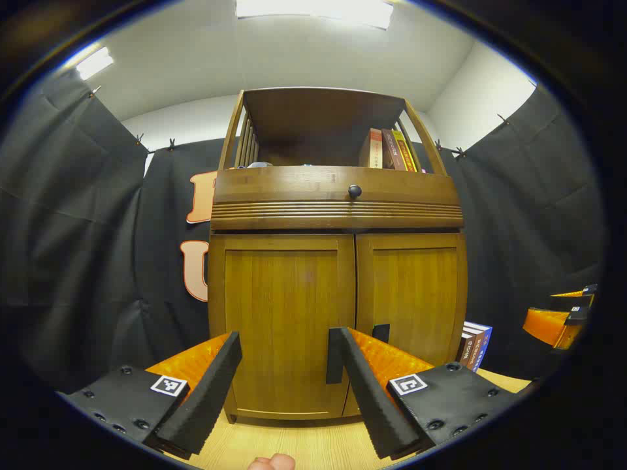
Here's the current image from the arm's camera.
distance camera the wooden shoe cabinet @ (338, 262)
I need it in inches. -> 14.9 inches.
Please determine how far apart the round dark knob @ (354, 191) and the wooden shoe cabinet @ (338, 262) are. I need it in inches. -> 6.1 inches.
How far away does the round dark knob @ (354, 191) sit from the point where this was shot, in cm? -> 39.1 centimeters.
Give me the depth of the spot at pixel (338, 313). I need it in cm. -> 35.8 centimeters.
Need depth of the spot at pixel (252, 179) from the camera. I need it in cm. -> 40.5 centimeters.
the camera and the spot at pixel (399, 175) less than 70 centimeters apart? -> Yes.
